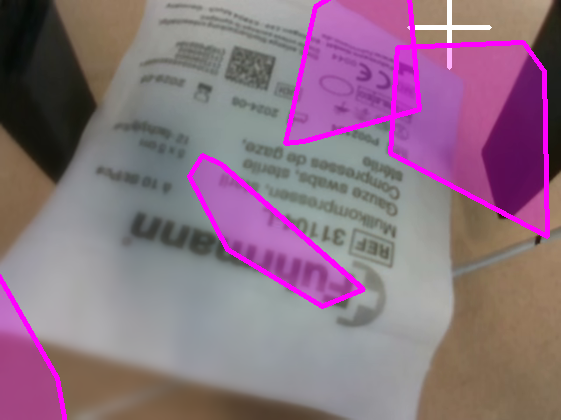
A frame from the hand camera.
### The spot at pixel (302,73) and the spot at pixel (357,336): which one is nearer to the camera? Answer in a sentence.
The spot at pixel (357,336) is nearer.

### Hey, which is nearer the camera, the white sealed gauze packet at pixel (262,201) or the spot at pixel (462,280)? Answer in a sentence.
The closer one is the white sealed gauze packet at pixel (262,201).

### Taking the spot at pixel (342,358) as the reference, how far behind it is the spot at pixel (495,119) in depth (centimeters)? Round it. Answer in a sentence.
The gap is 8 centimeters.

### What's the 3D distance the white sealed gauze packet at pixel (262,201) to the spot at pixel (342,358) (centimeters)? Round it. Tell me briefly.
Somewhere around 3 centimeters.

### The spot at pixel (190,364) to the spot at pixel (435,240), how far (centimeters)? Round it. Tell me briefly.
Approximately 4 centimeters.

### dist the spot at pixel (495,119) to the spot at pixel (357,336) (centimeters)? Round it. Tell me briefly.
Roughly 10 centimeters.

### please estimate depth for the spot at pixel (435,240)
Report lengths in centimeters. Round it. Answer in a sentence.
It's roughly 9 centimeters from the lens.

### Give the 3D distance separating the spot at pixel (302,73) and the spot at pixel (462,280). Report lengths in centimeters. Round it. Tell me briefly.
About 6 centimeters, straight-line.

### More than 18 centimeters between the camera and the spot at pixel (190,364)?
no

